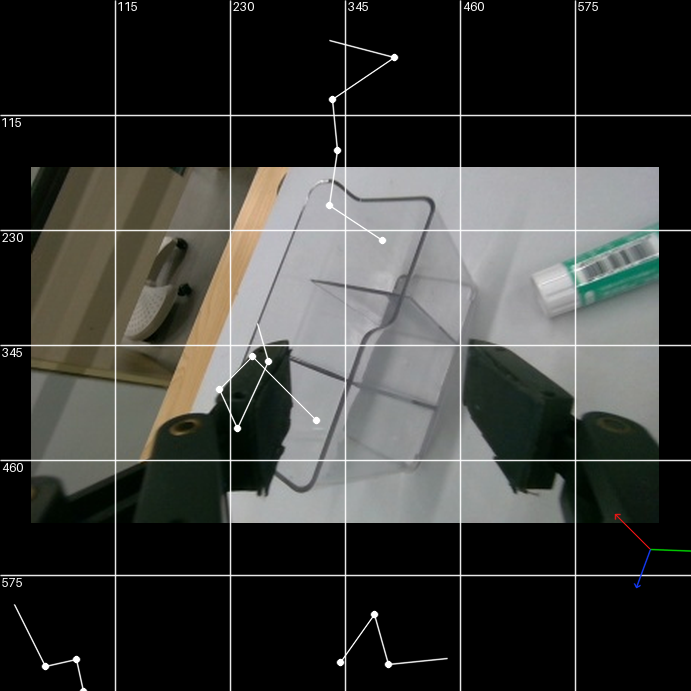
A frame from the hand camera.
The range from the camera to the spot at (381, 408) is 14 cm.
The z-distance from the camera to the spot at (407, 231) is 16 cm.
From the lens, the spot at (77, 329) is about 109 cm away.
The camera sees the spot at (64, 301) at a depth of 104 cm.
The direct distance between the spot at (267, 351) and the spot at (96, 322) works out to 134 cm.
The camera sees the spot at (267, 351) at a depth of 9 cm.
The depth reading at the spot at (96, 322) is 113 cm.
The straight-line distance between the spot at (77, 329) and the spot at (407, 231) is 132 cm.
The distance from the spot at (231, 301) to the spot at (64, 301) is 103 cm.
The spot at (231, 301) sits 38 cm from the camera.
